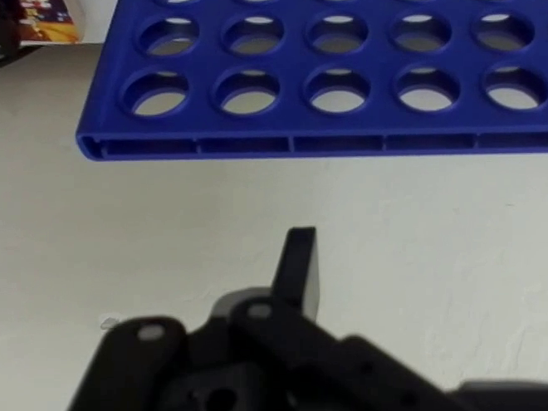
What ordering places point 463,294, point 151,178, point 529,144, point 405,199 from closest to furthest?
1. point 529,144
2. point 463,294
3. point 405,199
4. point 151,178

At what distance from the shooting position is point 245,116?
226mm

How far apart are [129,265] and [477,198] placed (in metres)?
0.264

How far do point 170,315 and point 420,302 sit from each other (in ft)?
0.569

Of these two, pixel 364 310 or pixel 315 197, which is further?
pixel 315 197

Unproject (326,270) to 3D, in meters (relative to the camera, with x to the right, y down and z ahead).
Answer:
(0.039, 0.047, 0.444)

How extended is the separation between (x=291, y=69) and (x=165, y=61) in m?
0.050

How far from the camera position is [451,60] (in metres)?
0.233

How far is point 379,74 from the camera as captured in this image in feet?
0.762

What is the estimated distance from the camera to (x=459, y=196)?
46.4cm

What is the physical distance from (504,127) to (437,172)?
0.890 ft

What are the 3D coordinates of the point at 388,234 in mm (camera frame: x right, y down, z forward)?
(86, 22, 454)

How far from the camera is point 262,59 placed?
24.2 cm

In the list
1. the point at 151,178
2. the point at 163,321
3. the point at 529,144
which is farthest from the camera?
the point at 151,178

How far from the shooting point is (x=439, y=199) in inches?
18.27

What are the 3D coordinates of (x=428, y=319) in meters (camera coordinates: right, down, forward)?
(0.108, 0.080, 0.419)

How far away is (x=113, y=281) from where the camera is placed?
45.7 centimetres

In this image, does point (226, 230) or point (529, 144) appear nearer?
point (529, 144)

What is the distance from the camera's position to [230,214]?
47.6 centimetres

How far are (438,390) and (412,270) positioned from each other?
0.360m

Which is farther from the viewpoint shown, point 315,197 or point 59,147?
point 59,147

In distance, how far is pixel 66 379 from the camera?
42.5 centimetres

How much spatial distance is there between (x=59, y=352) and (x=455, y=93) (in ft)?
1.066
